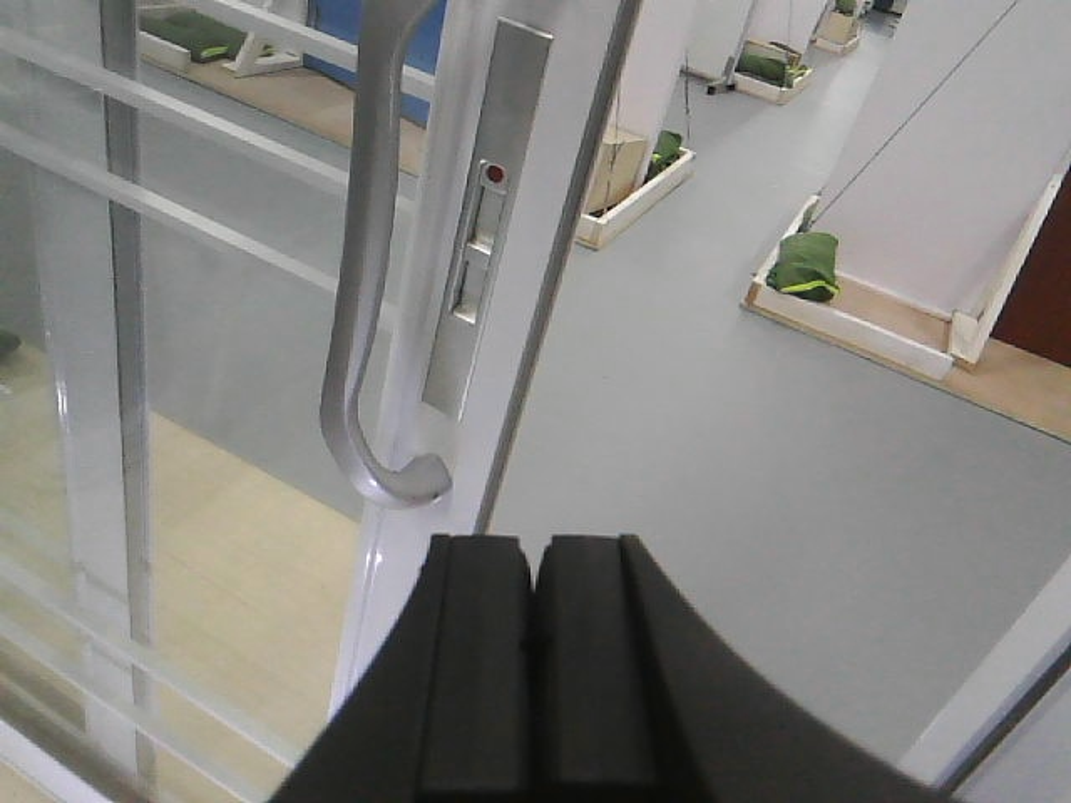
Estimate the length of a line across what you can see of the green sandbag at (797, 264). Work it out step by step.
Actual size ≈ 17.7 cm
Edges: (775, 262), (833, 268)
Size in the image = √((833 - 775)² + (268 - 262)²) = 58 px
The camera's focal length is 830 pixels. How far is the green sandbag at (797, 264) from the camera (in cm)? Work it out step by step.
Distance from the camera = focal length · actual size / size in the image = 830 · 17.7 / 58 = 253.3 cm
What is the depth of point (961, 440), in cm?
222.2
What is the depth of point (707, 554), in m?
1.634
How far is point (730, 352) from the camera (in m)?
2.348
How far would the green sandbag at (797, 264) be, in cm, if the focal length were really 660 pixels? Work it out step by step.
Distance from the camera = focal length · actual size / size in the image = 660 · 17.7 / 58 = 201.4 cm
